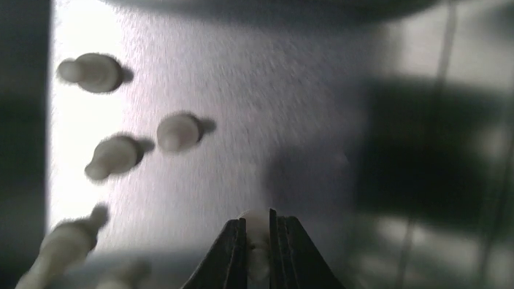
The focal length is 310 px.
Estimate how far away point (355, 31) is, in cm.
12.8
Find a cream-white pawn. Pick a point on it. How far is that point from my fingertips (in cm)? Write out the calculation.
Where the fingertips would meet: pixel (263, 236), depth ≈ 9.5 cm
Cream-white pawn: pixel (69, 242), depth ≈ 12.0 cm
Ahead = object depth - fingertip depth = 12.0 - 9.5 = 2.5 cm
Right of the fingertips ≈ -7.5 cm
Down from the fingertips ≈ 1.2 cm
Total distance = sqrt(ahead^2 + right^2 + down^2) = sqrt(2.5^2 + (-7.5)^2 + 1.2^2) = 8.0 cm
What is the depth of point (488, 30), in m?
0.12
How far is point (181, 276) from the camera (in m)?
0.14
